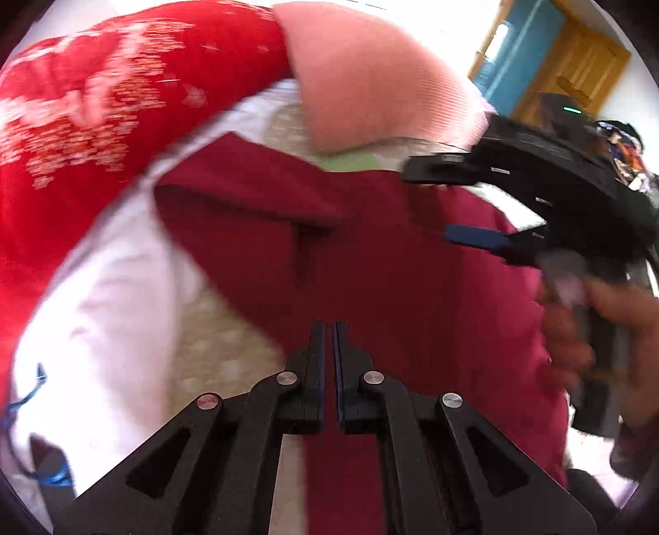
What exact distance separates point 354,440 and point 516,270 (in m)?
0.28

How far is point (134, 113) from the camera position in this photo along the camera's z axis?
0.503ft

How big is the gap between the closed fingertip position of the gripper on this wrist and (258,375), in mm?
81

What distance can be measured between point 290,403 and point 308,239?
0.16 m

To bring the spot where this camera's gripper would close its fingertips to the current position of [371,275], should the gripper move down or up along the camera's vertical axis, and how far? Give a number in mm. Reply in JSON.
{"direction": "up", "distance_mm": 30}

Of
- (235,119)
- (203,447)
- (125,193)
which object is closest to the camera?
(203,447)

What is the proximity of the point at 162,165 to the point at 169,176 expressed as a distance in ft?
0.34

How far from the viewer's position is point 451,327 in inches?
8.05

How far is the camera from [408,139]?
352 millimetres

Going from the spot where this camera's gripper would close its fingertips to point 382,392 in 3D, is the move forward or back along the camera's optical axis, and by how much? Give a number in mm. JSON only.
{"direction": "back", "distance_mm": 62}

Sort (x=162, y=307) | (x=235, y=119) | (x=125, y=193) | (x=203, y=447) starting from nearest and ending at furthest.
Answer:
1. (x=203, y=447)
2. (x=162, y=307)
3. (x=125, y=193)
4. (x=235, y=119)

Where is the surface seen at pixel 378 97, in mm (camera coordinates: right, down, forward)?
(64, -209, 252)

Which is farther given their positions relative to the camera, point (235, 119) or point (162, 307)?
point (235, 119)

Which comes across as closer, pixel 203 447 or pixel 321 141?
pixel 203 447

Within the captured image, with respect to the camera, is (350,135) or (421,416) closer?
(421,416)

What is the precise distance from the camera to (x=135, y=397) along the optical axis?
142 mm

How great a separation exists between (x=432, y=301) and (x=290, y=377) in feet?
0.57

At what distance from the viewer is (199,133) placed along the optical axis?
29.2 centimetres

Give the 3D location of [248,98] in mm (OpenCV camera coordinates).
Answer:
(-129, -286, 339)

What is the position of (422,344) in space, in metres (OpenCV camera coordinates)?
(0.080, 0.062, 0.192)

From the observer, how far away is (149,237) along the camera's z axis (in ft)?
0.67

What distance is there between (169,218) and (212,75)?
198mm

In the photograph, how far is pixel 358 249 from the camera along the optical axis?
22.3cm

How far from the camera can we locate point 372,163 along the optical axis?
30.0 cm

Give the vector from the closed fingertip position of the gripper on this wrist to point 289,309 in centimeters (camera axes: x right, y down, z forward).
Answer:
(-2.6, -0.5, 5.3)

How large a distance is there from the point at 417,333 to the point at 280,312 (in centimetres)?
11.3

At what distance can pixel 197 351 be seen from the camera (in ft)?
0.55
